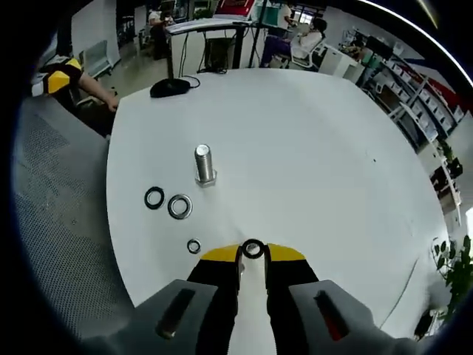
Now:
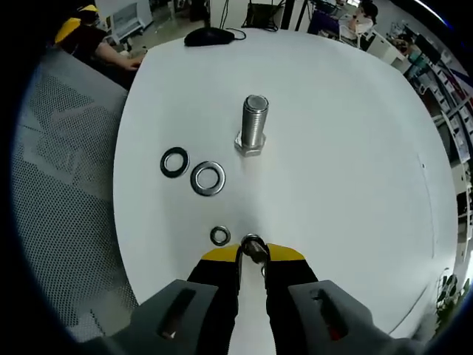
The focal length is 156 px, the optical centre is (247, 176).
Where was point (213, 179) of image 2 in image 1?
[184, 206]
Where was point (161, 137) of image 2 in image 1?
[142, 180]
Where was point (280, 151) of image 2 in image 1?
[229, 179]
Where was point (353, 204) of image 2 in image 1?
[298, 208]
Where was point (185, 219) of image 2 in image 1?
[167, 237]
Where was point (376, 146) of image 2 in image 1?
[317, 156]
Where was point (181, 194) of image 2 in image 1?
[162, 221]
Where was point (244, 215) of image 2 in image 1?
[209, 229]
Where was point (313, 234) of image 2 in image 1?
[265, 235]
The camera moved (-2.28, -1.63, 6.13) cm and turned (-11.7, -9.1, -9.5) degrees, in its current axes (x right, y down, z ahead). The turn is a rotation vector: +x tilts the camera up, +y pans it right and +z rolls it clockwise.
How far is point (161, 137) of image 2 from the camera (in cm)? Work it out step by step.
Match in image 1: (142, 180)
Lens distortion: too large to triangulate
Depth ~ 17.0 cm
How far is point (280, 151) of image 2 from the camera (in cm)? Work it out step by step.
Match in image 1: (229, 179)
Lens distortion: small
With the camera's turn undone = (229, 179) rotated by (11.7, 9.1, 9.5) degrees = (256, 146)
Disparity in x = 256 - 280 = -24 px
Pixels from centre = 256 - 247 = 9 px
Depth = (focal length * move right - pixels from centre * move ahead) / disparity = (156 * (-2.28) - 9 * 6.13) / (-24) = (-355.68 - 55.17) / (-24) = -410.85 / (-24) = 17.1 cm
